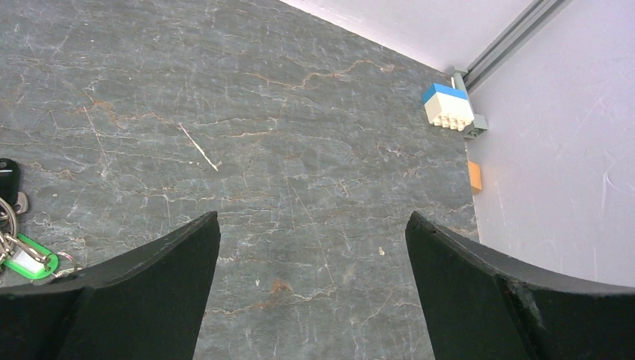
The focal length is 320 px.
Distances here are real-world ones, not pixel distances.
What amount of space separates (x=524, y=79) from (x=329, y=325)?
1.557 feet

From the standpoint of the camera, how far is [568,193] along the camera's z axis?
0.387 meters

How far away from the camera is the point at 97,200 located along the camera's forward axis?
0.932 feet

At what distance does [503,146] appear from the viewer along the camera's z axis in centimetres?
50.5

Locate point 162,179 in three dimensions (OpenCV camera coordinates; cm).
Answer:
(-14.9, -0.1, 31.4)

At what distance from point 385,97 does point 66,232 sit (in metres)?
0.426

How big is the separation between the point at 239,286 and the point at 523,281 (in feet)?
0.860

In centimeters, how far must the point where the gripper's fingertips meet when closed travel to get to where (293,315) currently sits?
18.4

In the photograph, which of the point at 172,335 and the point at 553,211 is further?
the point at 553,211

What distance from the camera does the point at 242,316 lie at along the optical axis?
0.282 meters

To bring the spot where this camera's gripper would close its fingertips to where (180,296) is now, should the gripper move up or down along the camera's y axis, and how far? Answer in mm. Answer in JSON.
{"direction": "down", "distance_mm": 21}

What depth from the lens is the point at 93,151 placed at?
30.2cm

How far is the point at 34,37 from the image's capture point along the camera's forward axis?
13.20 inches

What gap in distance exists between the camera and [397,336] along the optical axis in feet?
1.067

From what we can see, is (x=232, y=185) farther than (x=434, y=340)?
Yes

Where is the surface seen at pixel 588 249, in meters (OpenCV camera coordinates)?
(0.296, 0.074, 0.349)

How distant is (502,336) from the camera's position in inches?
2.87

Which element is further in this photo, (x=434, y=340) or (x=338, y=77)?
(x=338, y=77)

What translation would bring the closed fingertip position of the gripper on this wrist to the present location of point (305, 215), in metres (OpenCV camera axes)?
(-0.010, 0.021, 0.202)

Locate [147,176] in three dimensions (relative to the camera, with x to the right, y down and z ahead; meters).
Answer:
(-0.161, -0.004, 0.310)

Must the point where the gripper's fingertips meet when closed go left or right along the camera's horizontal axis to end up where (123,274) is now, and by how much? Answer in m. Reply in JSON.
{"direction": "left", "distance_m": 0.045}

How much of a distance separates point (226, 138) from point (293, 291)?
0.179 m

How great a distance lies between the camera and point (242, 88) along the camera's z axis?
402 mm

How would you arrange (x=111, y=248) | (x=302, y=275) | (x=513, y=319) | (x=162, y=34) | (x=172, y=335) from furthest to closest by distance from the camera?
(x=162, y=34) > (x=302, y=275) > (x=111, y=248) > (x=172, y=335) > (x=513, y=319)

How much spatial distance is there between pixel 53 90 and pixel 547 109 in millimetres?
596

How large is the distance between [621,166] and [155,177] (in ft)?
1.580

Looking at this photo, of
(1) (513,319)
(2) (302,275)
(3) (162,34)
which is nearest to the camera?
(1) (513,319)
